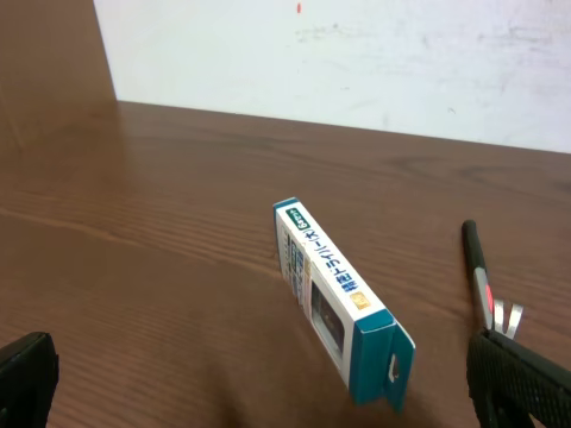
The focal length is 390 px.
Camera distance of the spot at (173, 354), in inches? 11.0
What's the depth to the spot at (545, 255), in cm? 37.1
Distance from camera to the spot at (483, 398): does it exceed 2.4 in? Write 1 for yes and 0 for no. 1
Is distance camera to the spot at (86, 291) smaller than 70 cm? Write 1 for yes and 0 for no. 1
